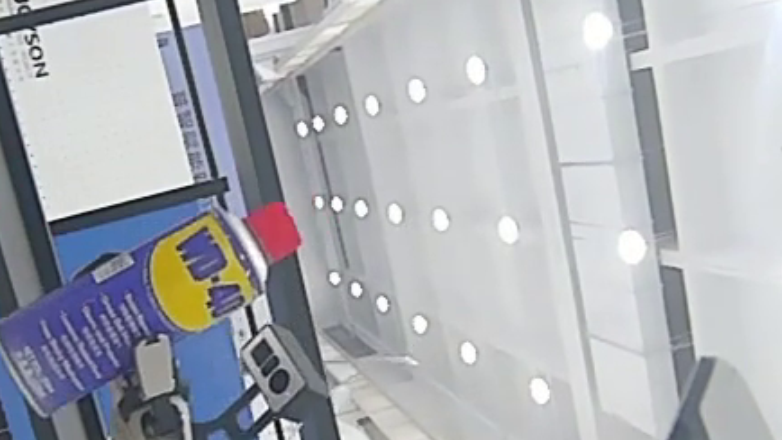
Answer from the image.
Planning a pinch grasp: is the can at pixel (193, 275) narrower than the 30 mm finger gap?
no
From the image, estimate how long the can at pixel (193, 275) really is.
195 mm.
depth of the can at pixel (193, 275)
I'd say 512 mm.
